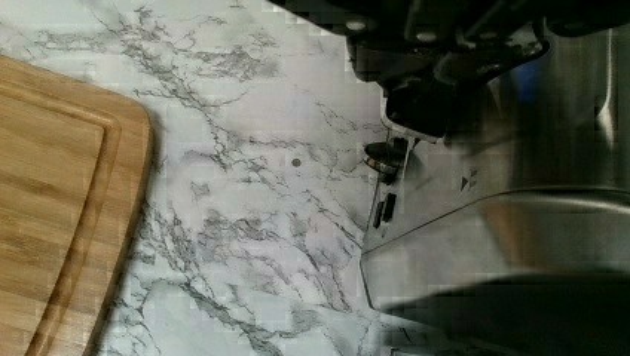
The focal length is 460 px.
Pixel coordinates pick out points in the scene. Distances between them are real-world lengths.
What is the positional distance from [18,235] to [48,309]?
0.043 metres

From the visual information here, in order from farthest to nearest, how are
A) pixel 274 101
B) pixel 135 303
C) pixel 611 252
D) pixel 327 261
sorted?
pixel 274 101 > pixel 327 261 > pixel 135 303 > pixel 611 252

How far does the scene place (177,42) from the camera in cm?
31.8

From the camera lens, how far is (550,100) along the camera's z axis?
14.8 cm

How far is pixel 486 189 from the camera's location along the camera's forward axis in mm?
154

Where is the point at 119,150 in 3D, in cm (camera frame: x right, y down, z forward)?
(-11.8, -1.3, 26.7)

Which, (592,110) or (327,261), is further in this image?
(327,261)

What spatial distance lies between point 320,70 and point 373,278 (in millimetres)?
160

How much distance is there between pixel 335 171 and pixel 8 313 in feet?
0.655

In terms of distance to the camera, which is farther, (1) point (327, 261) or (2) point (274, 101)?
(2) point (274, 101)

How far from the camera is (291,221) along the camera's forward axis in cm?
29.4

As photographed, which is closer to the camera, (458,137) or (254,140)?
(458,137)

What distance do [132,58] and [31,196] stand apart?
0.111 meters

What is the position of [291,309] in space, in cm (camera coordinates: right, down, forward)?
(-1.8, 8.2, 27.6)

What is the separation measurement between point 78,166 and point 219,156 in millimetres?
81

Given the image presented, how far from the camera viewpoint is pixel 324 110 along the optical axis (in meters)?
0.326

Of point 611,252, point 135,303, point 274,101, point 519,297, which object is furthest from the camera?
point 274,101

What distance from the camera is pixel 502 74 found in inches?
6.51

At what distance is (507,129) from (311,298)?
16.9 centimetres

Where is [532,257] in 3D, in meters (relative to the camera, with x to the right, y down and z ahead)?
(0.064, 0.026, 0.141)

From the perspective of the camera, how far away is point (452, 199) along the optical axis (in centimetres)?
17.1

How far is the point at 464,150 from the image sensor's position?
6.83 inches

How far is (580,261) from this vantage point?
0.130 m
